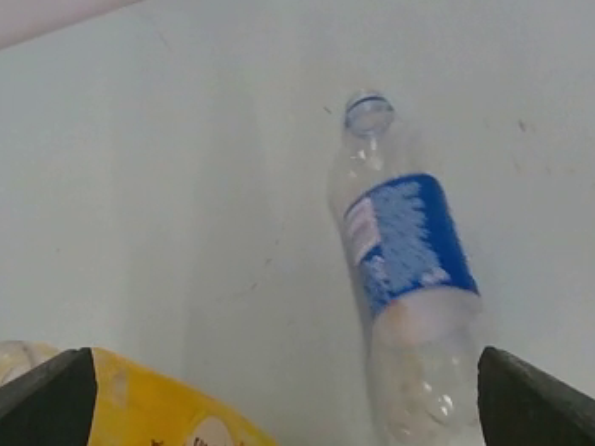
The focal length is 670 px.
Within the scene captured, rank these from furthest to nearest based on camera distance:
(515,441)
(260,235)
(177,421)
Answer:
1. (260,235)
2. (177,421)
3. (515,441)

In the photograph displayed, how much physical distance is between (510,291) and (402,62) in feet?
0.629

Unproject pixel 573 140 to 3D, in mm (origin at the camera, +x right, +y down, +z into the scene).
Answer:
(174, -51, 426)

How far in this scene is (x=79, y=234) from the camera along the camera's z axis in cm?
49.1

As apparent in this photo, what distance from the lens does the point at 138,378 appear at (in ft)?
0.795

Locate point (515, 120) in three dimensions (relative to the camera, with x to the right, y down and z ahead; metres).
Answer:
(0.142, -0.066, 0.443)

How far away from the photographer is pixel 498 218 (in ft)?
1.353

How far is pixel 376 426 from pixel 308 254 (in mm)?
120

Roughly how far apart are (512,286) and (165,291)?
224 millimetres

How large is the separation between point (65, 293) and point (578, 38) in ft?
1.297

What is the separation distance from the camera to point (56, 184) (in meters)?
0.520

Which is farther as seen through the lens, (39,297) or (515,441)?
(39,297)

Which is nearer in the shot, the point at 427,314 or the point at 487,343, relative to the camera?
the point at 427,314

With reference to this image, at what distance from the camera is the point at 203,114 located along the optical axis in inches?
20.27

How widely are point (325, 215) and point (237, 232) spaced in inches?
2.43

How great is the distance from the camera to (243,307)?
0.427 meters

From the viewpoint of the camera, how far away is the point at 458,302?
1.103 ft

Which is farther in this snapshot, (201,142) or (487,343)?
(201,142)

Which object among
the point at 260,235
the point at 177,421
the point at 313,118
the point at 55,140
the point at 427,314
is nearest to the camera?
the point at 177,421

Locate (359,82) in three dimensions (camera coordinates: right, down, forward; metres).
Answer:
(0.044, -0.100, 0.491)

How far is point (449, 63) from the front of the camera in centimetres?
47.9

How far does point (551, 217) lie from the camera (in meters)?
0.405

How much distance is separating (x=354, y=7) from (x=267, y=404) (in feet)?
1.020
